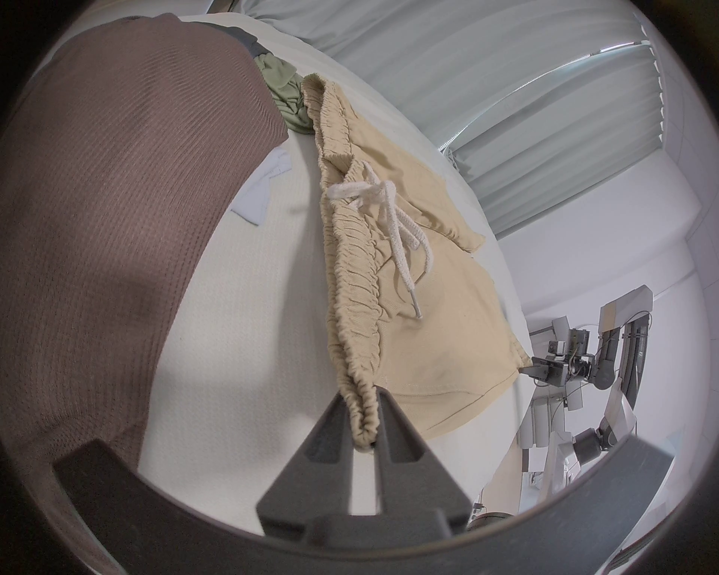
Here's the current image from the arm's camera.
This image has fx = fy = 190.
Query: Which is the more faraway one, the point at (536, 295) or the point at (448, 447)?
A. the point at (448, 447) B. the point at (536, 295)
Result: B.
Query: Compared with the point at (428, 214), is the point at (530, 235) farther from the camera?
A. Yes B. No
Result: A.
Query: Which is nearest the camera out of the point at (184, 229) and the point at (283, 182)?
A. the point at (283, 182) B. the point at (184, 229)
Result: B.
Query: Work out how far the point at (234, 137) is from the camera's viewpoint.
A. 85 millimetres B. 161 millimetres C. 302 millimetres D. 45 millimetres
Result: A.
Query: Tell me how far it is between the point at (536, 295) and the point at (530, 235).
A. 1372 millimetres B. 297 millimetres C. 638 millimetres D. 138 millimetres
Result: C.
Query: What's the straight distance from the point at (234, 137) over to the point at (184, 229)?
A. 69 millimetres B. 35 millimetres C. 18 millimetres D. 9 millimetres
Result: A.
